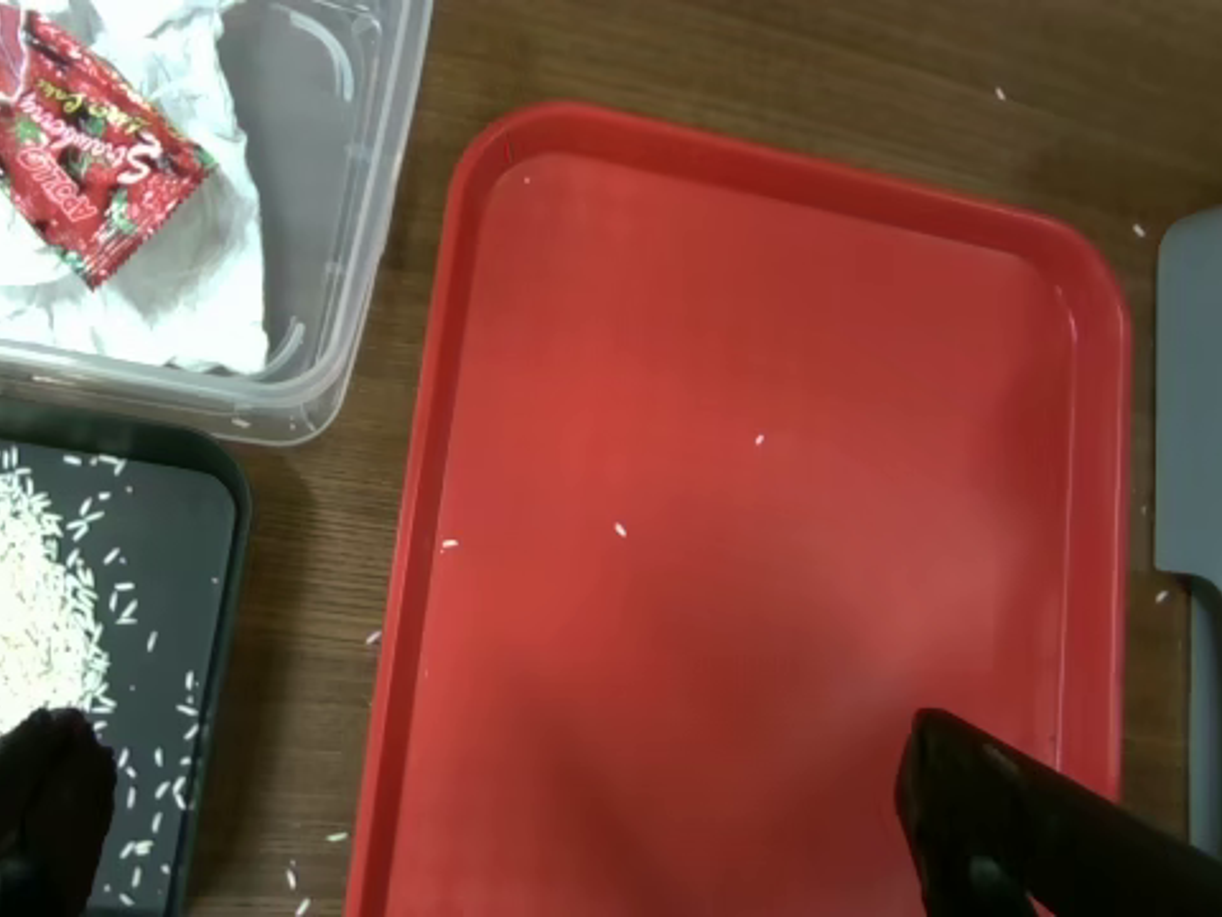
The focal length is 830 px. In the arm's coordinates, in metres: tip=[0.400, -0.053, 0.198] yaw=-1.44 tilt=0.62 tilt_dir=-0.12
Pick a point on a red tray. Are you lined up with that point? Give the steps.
Red tray: pixel (767, 467)
Spot straight below the gripper: (399, 636)
Offset right in the image ≈ 0.145 m
Offset up in the image ≈ 0.066 m
Image right, in the arm's axes = (cos(yaw), sin(yaw)) = (cos(-1.44), sin(-1.44)) = (0.130, -0.991)
Image up, in the arm's axes = (-sin(yaw), cos(yaw)) = (0.991, 0.130)
Move = offset right × image right + offset up × image up = 0.145 × (0.130, -0.991) + 0.066 × (0.991, 0.130) = (0.084, -0.135) m
Goal = tip + move = (0.400, -0.053) + (0.084, -0.135) = (0.484, -0.188) m
Length of the move = √(0.084² + (-0.135)²) = 0.159 m
Lined up (within 0.02 m)? 0.159 ≥ 0.02, so no
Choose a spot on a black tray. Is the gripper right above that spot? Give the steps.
Black tray: pixel (174, 523)
Spot straight below the gripper: (399, 636)
Offset right in the image ≈ -0.078 m
Offset up in the image ≈ 0.037 m
Image right, in the arm's axes = (cos(yaw), sin(yaw)) = (cos(-1.44), sin(-1.44)) = (0.130, -0.991)
Image up, in the arm's axes = (-sin(yaw), cos(yaw)) = (0.991, 0.130)
Move = offset right × image right + offset up × image up = -0.078 × (0.130, -0.991) + 0.037 × (0.991, 0.130) = (0.027, 0.082) m
Goal = tip + move = (0.400, -0.053) + (0.027, 0.082) = (0.427, 0.029) m
Length of the move = √(0.027² + 0.082²) = 0.086 m
Lined up (within 0.02 m)? 0.086 ≥ 0.02, so no
